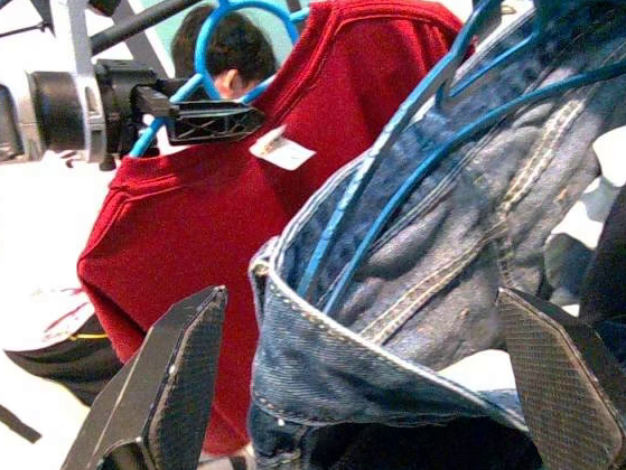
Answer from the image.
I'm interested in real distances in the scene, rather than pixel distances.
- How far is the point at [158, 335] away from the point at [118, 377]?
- about 1.1 centimetres
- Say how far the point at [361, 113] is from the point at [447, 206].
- about 18.3 centimetres
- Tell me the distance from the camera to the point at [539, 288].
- about 21.3 centimetres
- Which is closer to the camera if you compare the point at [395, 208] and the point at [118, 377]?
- the point at [118, 377]
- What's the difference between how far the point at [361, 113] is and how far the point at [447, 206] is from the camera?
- about 16.1 centimetres
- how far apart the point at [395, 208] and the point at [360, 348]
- about 8.2 centimetres
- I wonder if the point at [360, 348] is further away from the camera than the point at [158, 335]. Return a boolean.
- true
